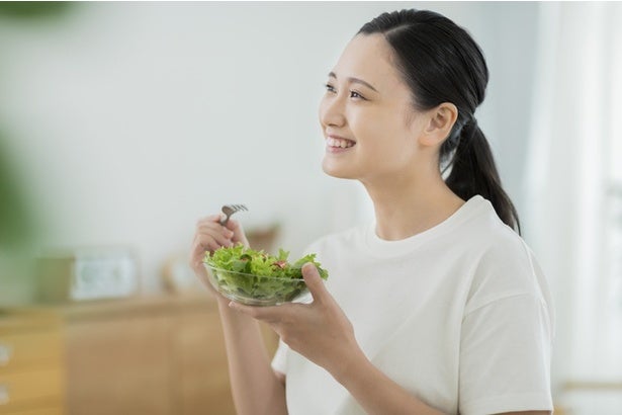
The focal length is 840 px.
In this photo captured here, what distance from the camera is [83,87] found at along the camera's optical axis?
3.85 metres

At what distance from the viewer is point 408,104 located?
1.44 meters

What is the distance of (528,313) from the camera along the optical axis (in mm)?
1291

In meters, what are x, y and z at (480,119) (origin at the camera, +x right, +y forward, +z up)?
(0.81, 3.99, 0.42)

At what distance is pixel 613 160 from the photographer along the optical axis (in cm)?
372

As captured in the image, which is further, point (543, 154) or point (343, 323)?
point (543, 154)

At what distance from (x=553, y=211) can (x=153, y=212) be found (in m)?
1.87

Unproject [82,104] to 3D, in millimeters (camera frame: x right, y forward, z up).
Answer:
(-1048, 3842, 471)

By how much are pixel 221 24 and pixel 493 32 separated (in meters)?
1.33

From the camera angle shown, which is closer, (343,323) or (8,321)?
(343,323)

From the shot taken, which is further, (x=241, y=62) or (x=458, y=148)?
(x=241, y=62)

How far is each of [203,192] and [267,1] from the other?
1.03 m

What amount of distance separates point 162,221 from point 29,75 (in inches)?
35.5

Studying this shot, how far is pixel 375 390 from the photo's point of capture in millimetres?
1286

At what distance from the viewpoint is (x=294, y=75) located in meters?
4.35

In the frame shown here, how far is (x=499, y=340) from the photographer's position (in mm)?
1285

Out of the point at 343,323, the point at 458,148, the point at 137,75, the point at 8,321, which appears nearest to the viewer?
the point at 343,323

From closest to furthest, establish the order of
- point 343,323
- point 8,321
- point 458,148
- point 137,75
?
point 343,323 → point 458,148 → point 8,321 → point 137,75

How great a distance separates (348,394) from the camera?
1.44 metres

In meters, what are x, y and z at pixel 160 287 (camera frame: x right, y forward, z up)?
(-0.73, 4.04, -0.39)

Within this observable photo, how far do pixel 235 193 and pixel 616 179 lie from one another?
182cm

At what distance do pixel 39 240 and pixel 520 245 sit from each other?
9.42 feet

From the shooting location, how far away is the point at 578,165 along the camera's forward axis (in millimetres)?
3766
